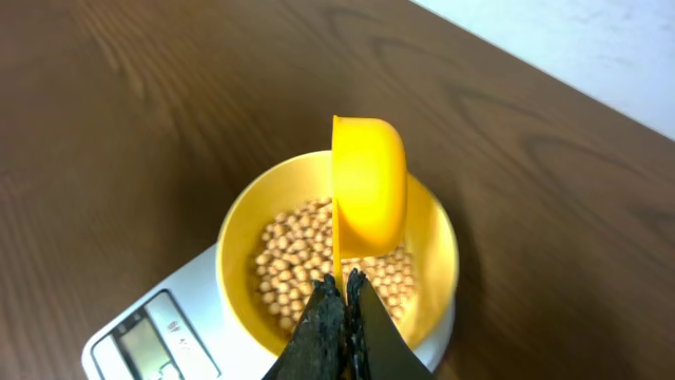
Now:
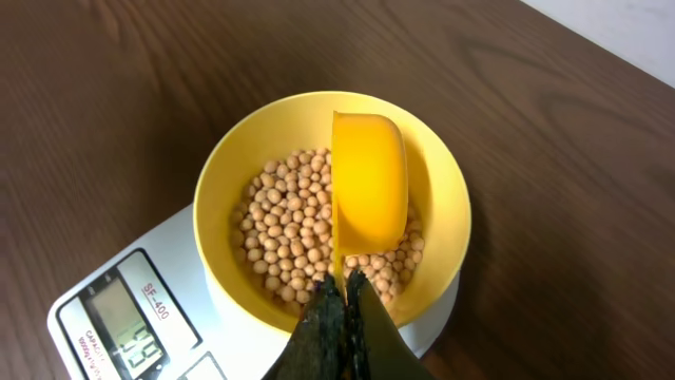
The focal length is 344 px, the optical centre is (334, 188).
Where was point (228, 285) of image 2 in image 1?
[248, 324]
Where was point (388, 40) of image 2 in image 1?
[385, 91]
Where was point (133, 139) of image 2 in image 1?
[156, 188]
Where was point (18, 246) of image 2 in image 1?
[55, 288]
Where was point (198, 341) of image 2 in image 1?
[218, 374]
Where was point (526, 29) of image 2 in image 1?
[511, 76]
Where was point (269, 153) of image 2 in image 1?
[280, 205]
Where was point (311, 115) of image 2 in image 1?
[316, 171]
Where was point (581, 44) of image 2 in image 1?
[561, 89]
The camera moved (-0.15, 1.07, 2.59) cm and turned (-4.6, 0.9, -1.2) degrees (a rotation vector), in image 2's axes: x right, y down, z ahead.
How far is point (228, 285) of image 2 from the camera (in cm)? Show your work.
In image 1: (248, 324)
Lens distortion: small
With the camera's turn undone = (248, 324) rotated by (4.6, -0.9, 1.2) degrees = (242, 292)
Shift in x = 242 - 228 = 14 px
Pixels from centre = 242 - 334 = -92 px
Depth = (focal length · move right - pixels from centre · move ahead) / shift = (344 · (-0.15) - (-92) · 2.59) / 14 = (-51.6 - (-238.28)) / 14 = 186.68 / 14 = 13.3 cm
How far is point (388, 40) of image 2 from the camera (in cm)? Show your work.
In image 1: (385, 91)
Lens distortion: small
With the camera's turn undone = (385, 91) rotated by (4.6, -0.9, 1.2) degrees = (383, 62)
Shift in y = 62 - 40 = 22 px
Pixels from centre = 62 - 188 = -126 px
Depth = (focal length · move down - pixels from centre · move ahead) / shift = (344 · 1.07 - (-126) · 2.59) / 22 = (368.08 - (-326.34)) / 22 = 694.42 / 22 = 31.6 cm
